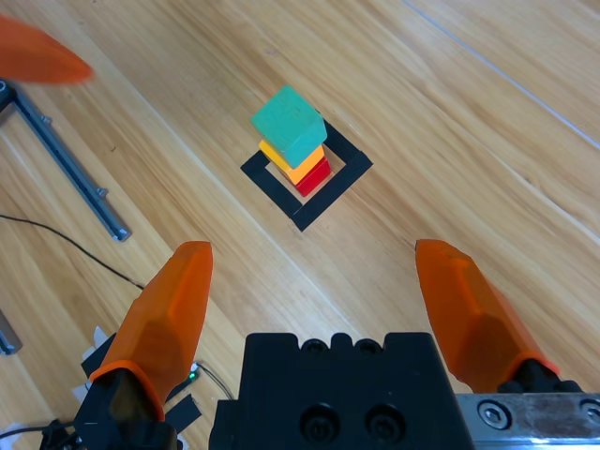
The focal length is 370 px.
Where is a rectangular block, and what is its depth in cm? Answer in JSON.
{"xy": [288, 122], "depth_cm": 27.4}
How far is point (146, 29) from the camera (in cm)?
46.1
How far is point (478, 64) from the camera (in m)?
0.373
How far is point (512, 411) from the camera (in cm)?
7.5
